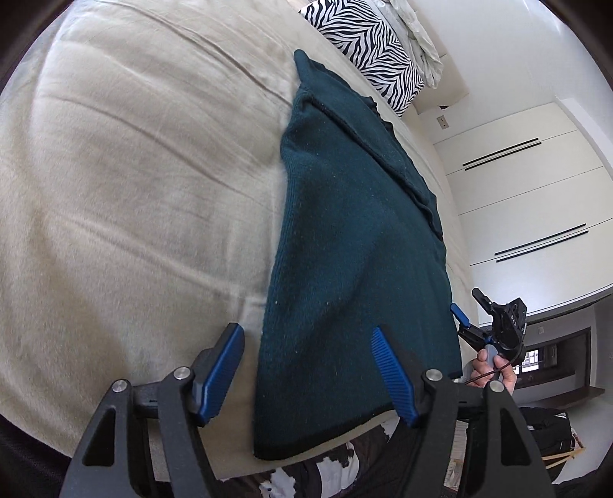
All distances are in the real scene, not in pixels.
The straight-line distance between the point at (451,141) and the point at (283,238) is 105.1 inches.
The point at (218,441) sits 3.3 inches from the camera.
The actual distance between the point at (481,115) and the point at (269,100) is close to 103.5 inches.
